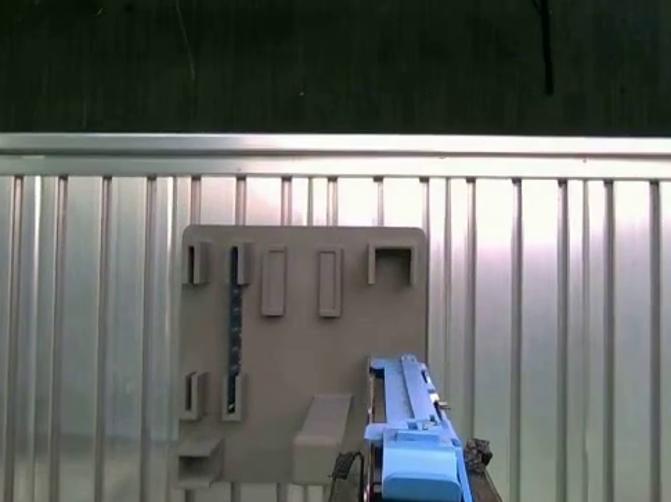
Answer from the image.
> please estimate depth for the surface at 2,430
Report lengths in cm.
49.3 centimeters.
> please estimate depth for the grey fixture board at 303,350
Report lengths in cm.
46.0 centimeters.
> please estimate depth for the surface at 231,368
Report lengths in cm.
45.2 centimeters.
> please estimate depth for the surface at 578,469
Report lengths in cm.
45.0 centimeters.
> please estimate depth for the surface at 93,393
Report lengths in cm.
48.7 centimeters.
